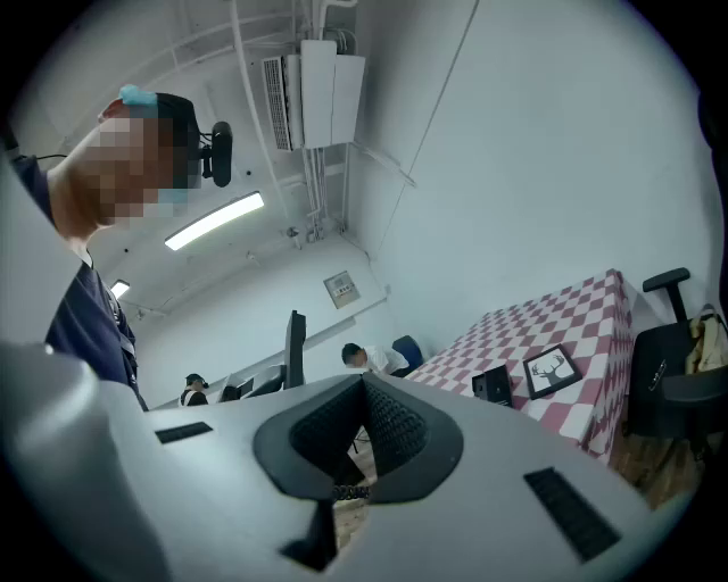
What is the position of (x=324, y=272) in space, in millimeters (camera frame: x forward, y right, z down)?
(2941, -673, -290)

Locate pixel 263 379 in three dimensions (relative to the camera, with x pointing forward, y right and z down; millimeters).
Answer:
(173, -118, 107)

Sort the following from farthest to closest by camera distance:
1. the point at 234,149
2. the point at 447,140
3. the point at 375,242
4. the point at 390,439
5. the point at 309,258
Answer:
the point at 309,258 → the point at 375,242 → the point at 234,149 → the point at 447,140 → the point at 390,439

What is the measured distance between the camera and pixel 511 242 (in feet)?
2.818

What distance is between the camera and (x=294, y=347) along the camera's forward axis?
0.195 metres

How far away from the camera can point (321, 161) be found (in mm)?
1803

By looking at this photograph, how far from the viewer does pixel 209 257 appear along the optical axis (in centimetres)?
222.0

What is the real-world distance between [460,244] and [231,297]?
3370 mm

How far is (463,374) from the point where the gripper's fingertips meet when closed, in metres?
0.809

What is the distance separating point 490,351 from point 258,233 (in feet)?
10.233

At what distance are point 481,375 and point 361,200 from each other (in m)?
2.447

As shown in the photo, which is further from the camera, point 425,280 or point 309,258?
point 309,258

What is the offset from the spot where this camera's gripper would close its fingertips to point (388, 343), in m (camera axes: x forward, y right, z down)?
(2.658, 0.424, 0.863)

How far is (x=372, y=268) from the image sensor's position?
305.7cm

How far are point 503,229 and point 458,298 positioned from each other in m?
0.802

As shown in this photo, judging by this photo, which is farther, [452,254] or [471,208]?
[452,254]

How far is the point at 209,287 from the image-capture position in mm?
2535

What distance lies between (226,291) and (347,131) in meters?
3.024

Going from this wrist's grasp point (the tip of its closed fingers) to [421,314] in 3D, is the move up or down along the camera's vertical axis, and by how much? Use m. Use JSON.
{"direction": "down", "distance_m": 0.299}

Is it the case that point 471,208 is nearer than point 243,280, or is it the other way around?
point 471,208

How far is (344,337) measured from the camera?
270.0 cm

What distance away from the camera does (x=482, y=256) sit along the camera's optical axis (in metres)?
1.107

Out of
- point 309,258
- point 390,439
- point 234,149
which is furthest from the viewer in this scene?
point 309,258

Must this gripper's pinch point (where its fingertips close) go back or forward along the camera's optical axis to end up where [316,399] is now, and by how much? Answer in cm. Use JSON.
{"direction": "back", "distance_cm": 3.4}

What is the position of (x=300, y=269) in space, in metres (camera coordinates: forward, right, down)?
(2.888, -1.090, -0.330)

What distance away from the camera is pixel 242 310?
253.5 cm

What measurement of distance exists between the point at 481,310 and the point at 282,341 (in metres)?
2.672
